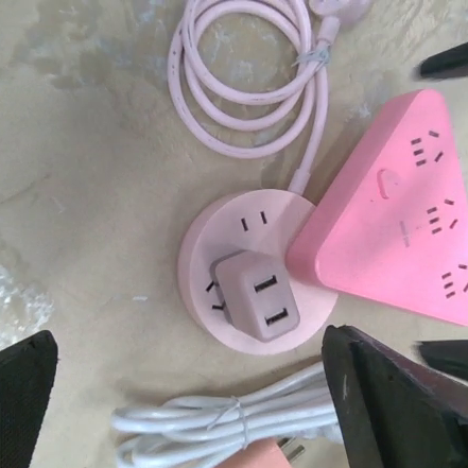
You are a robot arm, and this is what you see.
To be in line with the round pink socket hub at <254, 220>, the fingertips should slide 1.0 inches to the right.
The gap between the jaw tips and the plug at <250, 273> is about 3.3 inches.
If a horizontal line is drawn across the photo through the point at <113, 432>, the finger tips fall above it.
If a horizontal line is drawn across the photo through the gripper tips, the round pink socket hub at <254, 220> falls above it.
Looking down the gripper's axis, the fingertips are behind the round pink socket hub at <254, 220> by 4.4 inches.
